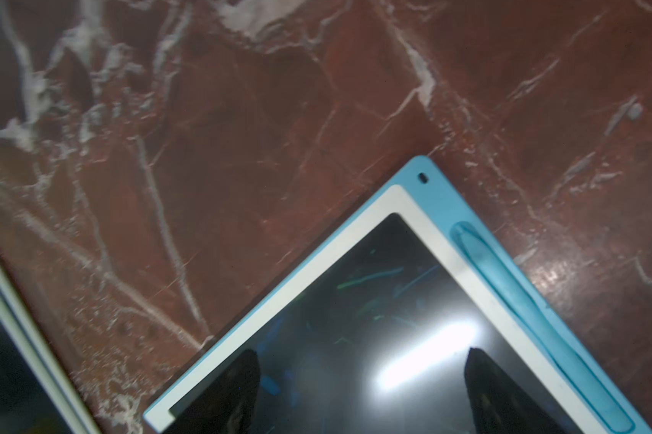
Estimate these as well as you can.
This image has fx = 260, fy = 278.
After giving the photo a quarter turn to the right, is the gripper below or above the stylus at 477,251?
(A) below
(B) above
B
If the gripper's lateral error is its position minus the stylus at 477,251's, with leftward positive in the camera view, is that error positive or negative?
(A) positive
(B) negative
A
